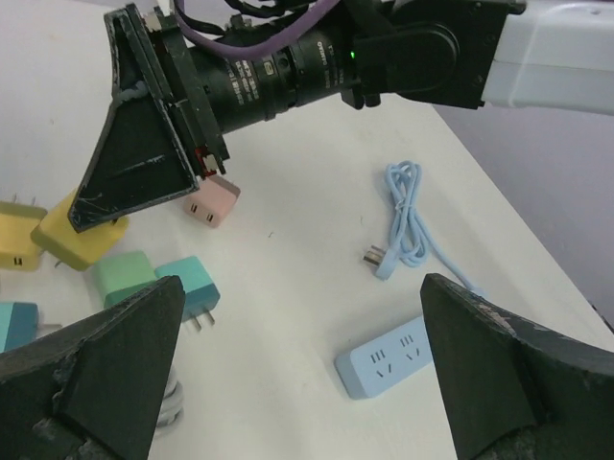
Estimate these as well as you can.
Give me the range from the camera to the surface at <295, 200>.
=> Roughly 49.0 cm.
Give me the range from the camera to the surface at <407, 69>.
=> Roughly 22.5 cm.
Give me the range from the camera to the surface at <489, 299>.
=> Roughly 55.1 cm.
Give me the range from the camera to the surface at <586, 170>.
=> Roughly 72.3 cm.
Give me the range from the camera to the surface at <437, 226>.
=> Roughly 59.4 cm.
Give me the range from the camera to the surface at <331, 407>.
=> Roughly 35.9 cm.
